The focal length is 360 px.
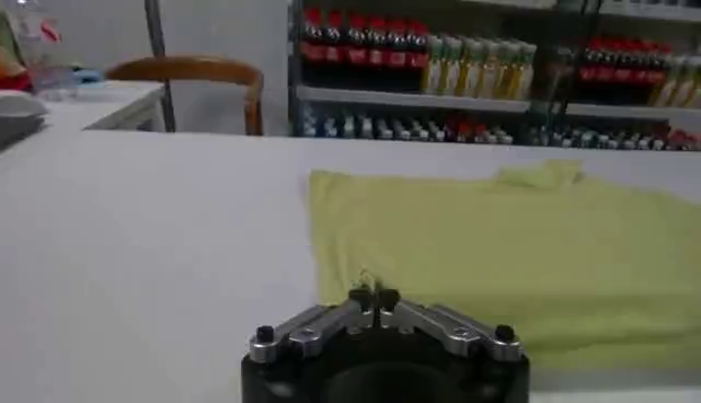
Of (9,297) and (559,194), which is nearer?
(9,297)

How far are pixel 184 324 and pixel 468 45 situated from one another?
1.348 metres

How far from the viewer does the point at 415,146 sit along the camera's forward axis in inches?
24.54

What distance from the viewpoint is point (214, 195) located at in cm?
42.5

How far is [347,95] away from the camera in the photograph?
128.0 cm

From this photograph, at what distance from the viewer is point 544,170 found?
548 millimetres

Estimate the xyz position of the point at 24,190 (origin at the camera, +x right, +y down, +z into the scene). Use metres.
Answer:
(-0.365, -0.018, 0.401)

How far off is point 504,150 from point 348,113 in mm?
942

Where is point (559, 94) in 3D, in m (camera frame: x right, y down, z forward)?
(0.752, -0.403, 1.301)

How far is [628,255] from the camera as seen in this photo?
0.374 m

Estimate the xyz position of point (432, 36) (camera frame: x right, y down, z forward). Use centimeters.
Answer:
(29.3, -61.6, 131.0)

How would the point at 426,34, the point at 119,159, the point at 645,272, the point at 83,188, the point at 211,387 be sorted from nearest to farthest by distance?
the point at 211,387
the point at 645,272
the point at 83,188
the point at 119,159
the point at 426,34

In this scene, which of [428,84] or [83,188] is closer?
[83,188]

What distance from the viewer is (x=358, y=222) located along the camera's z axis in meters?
0.392

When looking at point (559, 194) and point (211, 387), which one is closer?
point (211, 387)

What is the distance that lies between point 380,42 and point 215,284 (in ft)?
3.810

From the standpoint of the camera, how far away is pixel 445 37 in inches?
52.45

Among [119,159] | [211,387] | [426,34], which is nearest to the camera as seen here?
[211,387]

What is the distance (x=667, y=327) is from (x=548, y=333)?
103 millimetres

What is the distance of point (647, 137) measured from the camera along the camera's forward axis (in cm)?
161.1

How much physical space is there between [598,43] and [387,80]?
2.725ft

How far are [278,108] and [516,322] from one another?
1.721 m

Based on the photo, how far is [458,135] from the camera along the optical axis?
56.24 inches
